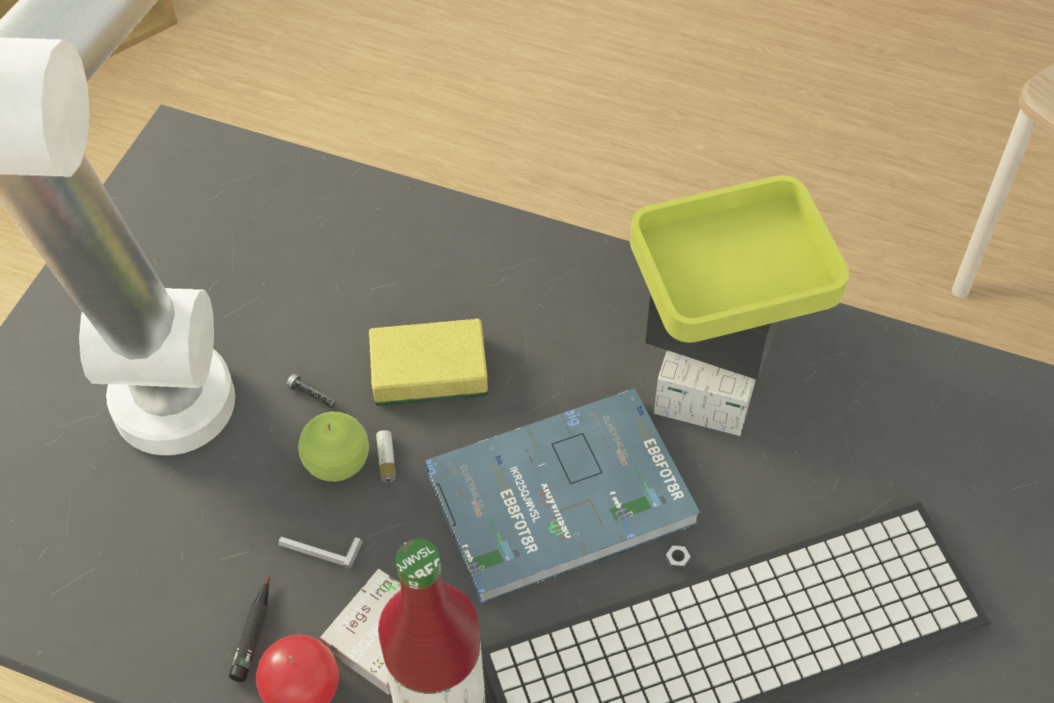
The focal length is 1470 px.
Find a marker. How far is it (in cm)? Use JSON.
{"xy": [250, 635], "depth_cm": 128.9}
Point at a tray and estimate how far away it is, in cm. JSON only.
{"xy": [737, 258], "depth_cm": 136.2}
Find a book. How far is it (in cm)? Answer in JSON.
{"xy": [560, 494], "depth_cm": 135.8}
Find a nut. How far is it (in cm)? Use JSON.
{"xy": [678, 551], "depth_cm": 134.2}
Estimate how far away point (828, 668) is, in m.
1.267
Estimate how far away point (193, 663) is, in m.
1.291
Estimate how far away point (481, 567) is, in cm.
131.7
